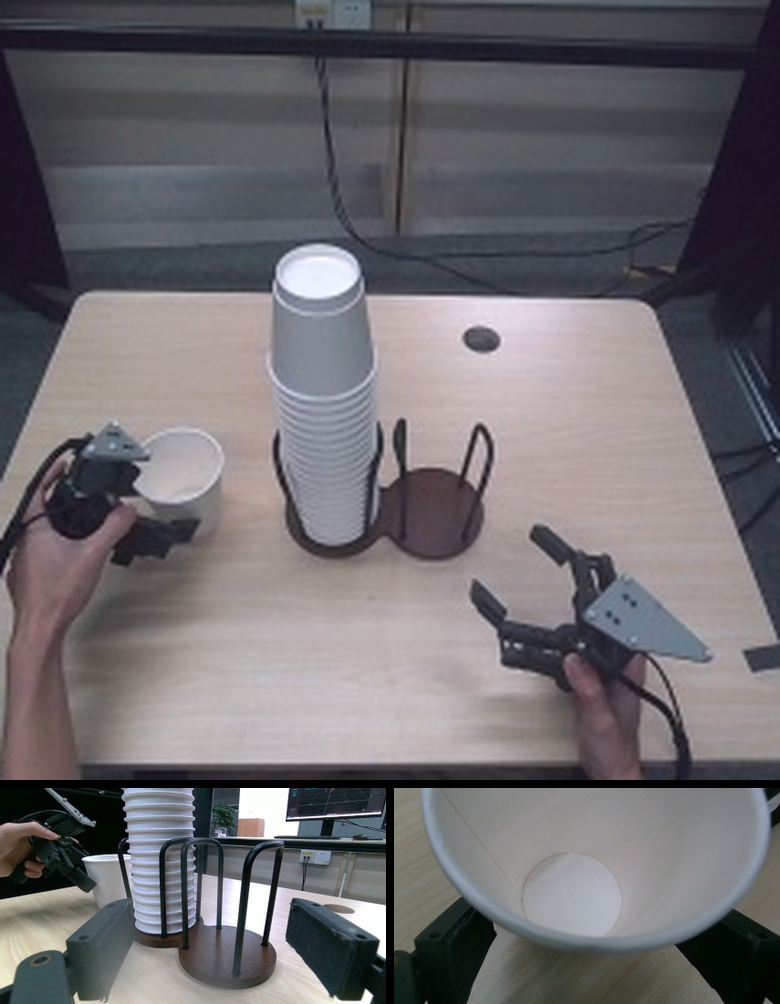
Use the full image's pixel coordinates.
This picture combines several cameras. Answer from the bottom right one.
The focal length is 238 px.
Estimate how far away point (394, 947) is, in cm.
13.2
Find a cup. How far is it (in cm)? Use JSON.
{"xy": [590, 849], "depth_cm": 13.3}
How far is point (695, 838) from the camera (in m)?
0.080
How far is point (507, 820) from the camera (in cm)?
8.9
